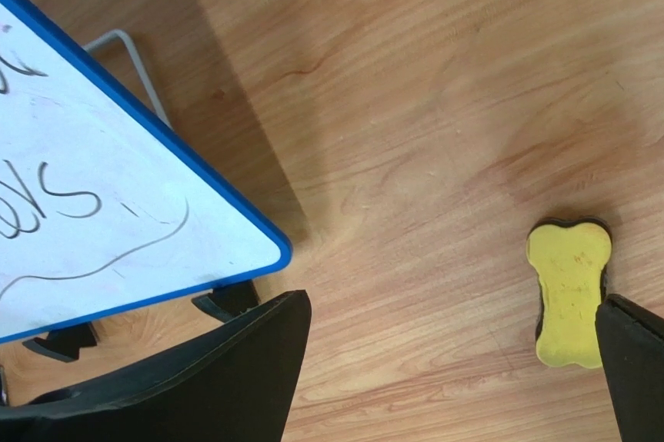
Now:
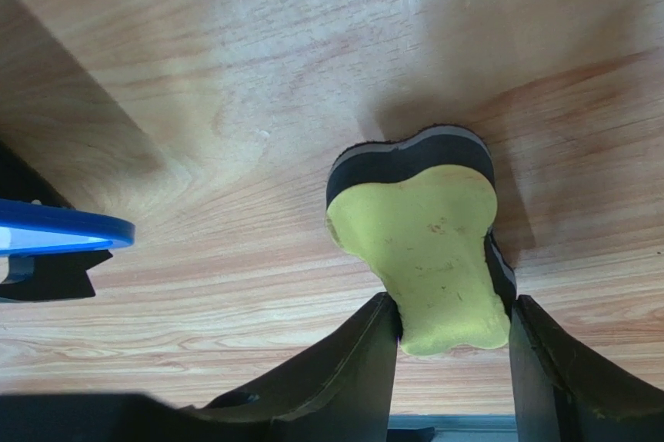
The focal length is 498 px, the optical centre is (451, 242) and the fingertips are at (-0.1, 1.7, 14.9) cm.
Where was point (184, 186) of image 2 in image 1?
[316, 248]
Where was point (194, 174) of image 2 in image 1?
[324, 239]
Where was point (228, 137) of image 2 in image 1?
[346, 213]
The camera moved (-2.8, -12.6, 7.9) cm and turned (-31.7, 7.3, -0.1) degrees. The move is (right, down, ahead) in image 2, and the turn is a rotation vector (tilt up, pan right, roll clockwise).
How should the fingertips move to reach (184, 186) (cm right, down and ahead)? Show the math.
In image 1: (316, 248)
Lens distortion: small
Without the rotation = (316, 248) rotated by (31.7, -7.3, 0.1) degrees = (213, -66)
Disparity in y = -66 − 186 = -252 px
Pixels from centre = -66 − 242 = -308 px
Depth = (focal length × move down − pixels from centre × move ahead) ÷ disparity = (498 × (-12.6) − (-308) × 7.9) ÷ (-252) = (-6274.8 − (-2433.2)) ÷ (-252) = -3841.6 ÷ (-252) = 15.2 cm
Right of the camera = (x − centre x) × depth ÷ focal length = (184 − 451) × 15.2 ÷ 498 = -8.1 cm
Down from the camera = (y − centre y) × depth ÷ focal length = (186 − 242) × 15.2 ÷ 498 = -1.7 cm
Offset = (right, down, depth) − fingertips = (-8.1, -1.7, 15.2) − (-0.1, 1.7, 14.9) = (-8.0, -3.4, 0.3) cm
Between the fingers? no
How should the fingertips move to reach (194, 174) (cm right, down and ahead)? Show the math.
In image 1: (324, 239)
Lens distortion: small
Without the rotation = (324, 239) rotated by (31.7, -7.3, 0.1) degrees = (221, -79)
Disparity in y = -79 − 174 = -253 px
Pixels from centre = -79 − 242 = -321 px
Depth = (focal length × move down − pixels from centre × move ahead) ÷ disparity = (498 × (-12.6) − (-321) × 7.9) ÷ (-253) = (-6274.8 − (-2535.9)) ÷ (-253) = -3738.9 ÷ (-253) = 14.8 cm
Right of the camera = (x − centre x) × depth ÷ focal length = (194 − 451) × 14.8 ÷ 498 = -7.6 cm
Down from the camera = (y − centre y) × depth ÷ focal length = (174 − 242) × 14.8 ÷ 498 = -2.0 cm
Offset = (right, down, depth) − fingertips = (-7.6, -2.0, 14.8) − (-0.1, 1.7, 14.9) = (-7.5, -3.7, -0.1) cm
Between the fingers? no
